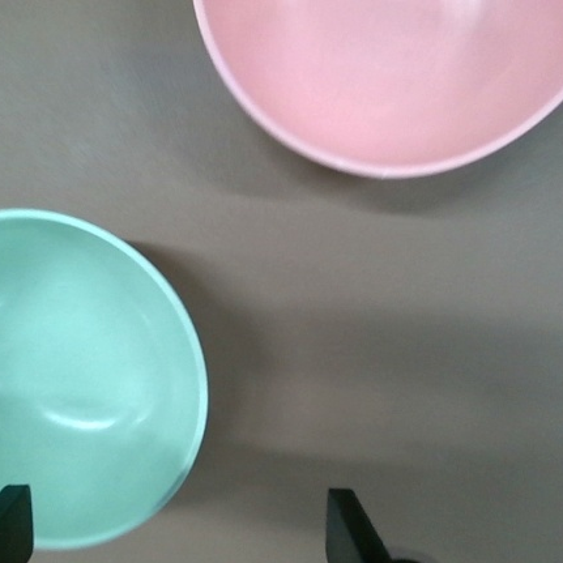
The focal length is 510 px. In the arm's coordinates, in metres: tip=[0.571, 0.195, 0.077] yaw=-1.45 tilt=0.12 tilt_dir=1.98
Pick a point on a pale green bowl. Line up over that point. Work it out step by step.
Pale green bowl: at (35, 355)
Spot straight below the gripper: (196, 461)
Error right in the picture ≈ -0.082 m
Error up in the picture ≈ 0.029 m
Picture right, in the arm's axes = (cos(yaw), sin(yaw)) = (cos(-1.45), sin(-1.45)) = (0.121, -0.993)
Picture up, in the arm's axes = (-sin(yaw), cos(yaw)) = (0.993, 0.121)
Move = error right · picture right + error up · picture up = -0.082 · (0.121, -0.993) + 0.029 · (0.993, 0.121) = (0.019, 0.085) m
Target = tip + move = (0.571, 0.195) + (0.019, 0.085) = (0.590, 0.280) m
Length of the move = √(0.019² + 0.085²) = 0.087 m
Lined up before the move (within 0.02 m)? 0.087 ≥ 0.02, so no
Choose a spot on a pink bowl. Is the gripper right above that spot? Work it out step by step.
Pink bowl: at (375, 88)
Spot straight below the gripper: (196, 461)
Error right in the picture ≈ 0.070 m
Error up in the picture ≈ 0.144 m
Picture right, in the arm's axes = (cos(yaw), sin(yaw)) = (cos(-1.45), sin(-1.45)) = (0.121, -0.993)
Picture up, in the arm's axes = (-sin(yaw), cos(yaw)) = (0.993, 0.121)
Move = error right · picture right + error up · picture up = 0.070 · (0.121, -0.993) + 0.144 · (0.993, 0.121) = (0.151, -0.052) m
Target = tip + move = (0.571, 0.195) + (0.151, -0.052) = (0.722, 0.143) m
Length of the move = √(0.151² + (-0.052)²) = 0.160 m
Lined up (within 0.02 m)? 0.160 ≥ 0.02, so no
